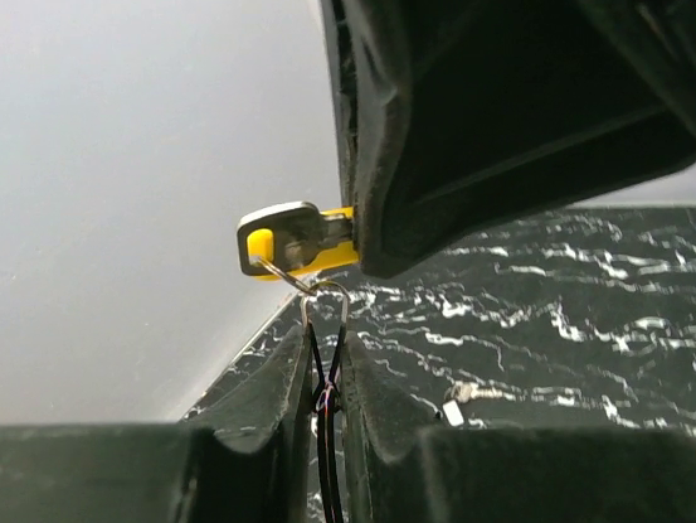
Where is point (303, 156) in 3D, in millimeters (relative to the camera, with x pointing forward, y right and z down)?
(870, -77, -183)

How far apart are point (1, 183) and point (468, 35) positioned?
64.1 centimetres

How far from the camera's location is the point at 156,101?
674mm

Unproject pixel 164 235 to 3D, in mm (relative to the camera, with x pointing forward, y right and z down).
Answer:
(695, -261, -38)

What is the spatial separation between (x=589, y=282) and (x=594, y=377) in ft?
0.471

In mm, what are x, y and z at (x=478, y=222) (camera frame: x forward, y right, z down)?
(113, 30, -9)

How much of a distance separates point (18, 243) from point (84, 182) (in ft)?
0.358

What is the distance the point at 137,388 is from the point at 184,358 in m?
0.078

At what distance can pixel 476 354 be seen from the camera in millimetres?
563

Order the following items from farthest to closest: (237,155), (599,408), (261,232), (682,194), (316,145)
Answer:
(316,145), (237,155), (682,194), (599,408), (261,232)

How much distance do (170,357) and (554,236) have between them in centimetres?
56.7

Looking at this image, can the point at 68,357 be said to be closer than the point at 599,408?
No

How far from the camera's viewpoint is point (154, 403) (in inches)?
26.95

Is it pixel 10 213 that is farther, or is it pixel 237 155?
pixel 237 155

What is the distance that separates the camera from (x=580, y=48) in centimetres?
6.8

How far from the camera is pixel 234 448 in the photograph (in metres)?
0.040

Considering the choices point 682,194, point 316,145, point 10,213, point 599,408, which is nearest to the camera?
point 599,408

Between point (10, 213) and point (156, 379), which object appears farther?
point (156, 379)

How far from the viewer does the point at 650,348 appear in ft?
1.579

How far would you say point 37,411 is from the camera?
579mm

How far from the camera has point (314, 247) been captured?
0.120 meters

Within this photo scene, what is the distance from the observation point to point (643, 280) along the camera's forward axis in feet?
1.820
